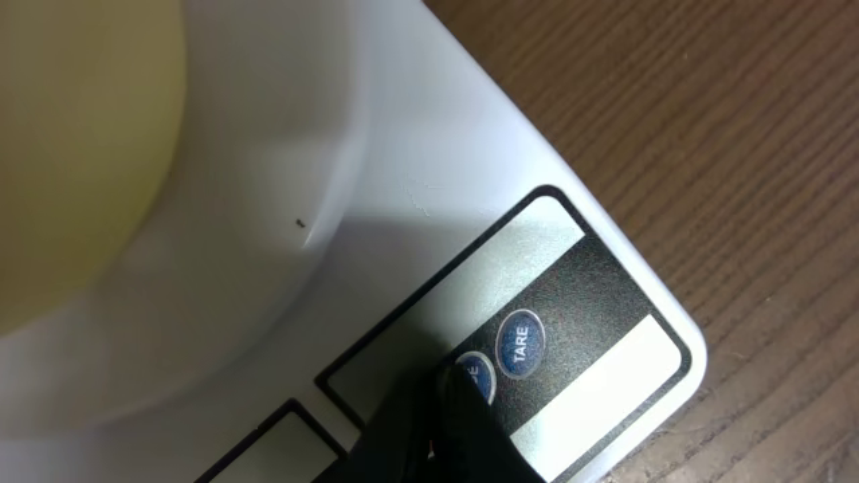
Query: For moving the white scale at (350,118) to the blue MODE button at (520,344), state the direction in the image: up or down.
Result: down
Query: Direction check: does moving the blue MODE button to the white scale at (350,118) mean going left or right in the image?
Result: left
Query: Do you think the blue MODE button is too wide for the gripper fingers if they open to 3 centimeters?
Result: no
